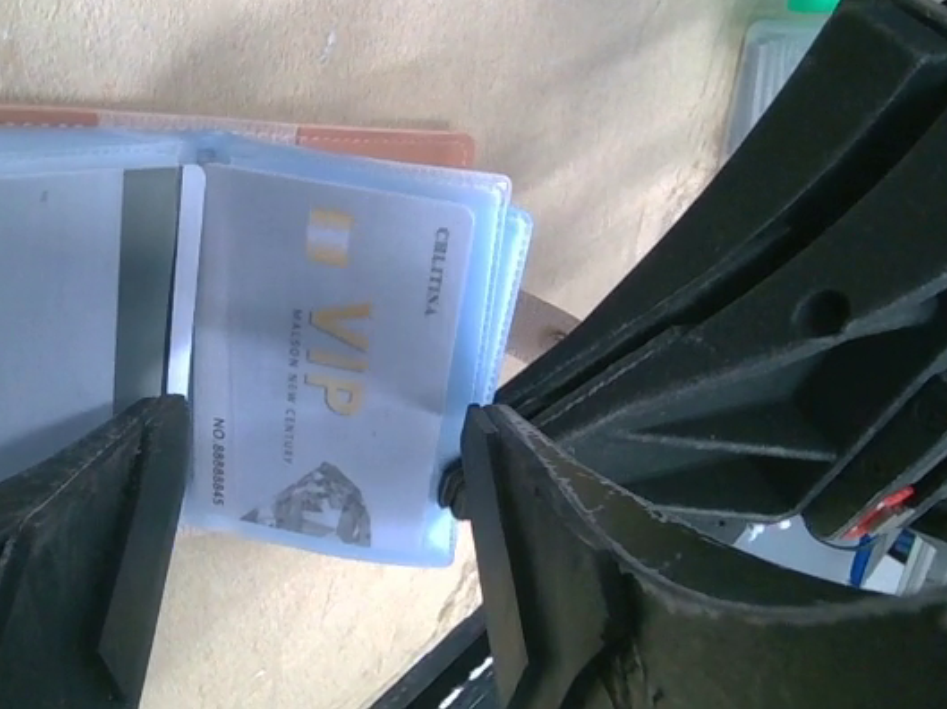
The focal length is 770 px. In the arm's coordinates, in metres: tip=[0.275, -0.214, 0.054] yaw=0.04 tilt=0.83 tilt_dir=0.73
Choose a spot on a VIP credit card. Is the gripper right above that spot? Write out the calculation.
VIP credit card: at (335, 260)
Spot straight below the gripper: (275, 381)
Error right in the image ≈ 0.009 m
Error up in the image ≈ 0.027 m
Image right, in the arm's axes = (cos(yaw), sin(yaw)) = (cos(0.04), sin(0.04)) = (0.999, 0.040)
Image up, in the arm's axes = (-sin(yaw), cos(yaw)) = (-0.040, 0.999)
Move = error right × image right + error up × image up = 0.009 × (0.999, 0.040) + 0.027 × (-0.040, 0.999) = (0.008, 0.027) m
Target = tip + move = (0.275, -0.214) + (0.008, 0.027) = (0.283, -0.187) m
Distance to move = √(0.008² + 0.027²) = 0.028 m
Lined up (within 0.02 m)? 0.028 ≥ 0.02, so no
